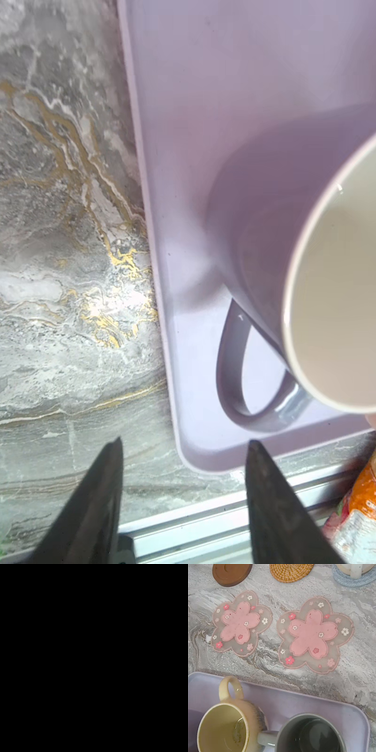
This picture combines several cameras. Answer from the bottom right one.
> Distance, the beige mug at column 221, row 736 to the spot at column 363, row 705?
A. 20.6 in
B. 9.6 in
B. 9.6 in
> How far away from the viewer does the dark grey mug at column 306, row 739 sit?
A. 24.3 in
B. 5.7 in
C. 11.7 in
D. 2.7 in
C. 11.7 in
> Depth to the beige mug at column 221, row 736, please.
A. 11.8 in
B. 22.0 in
A. 11.8 in
> what is distance of the spot at column 272, row 599 to the camera
A. 8.8 in
B. 30.0 in
C. 16.3 in
D. 55.4 in
C. 16.3 in
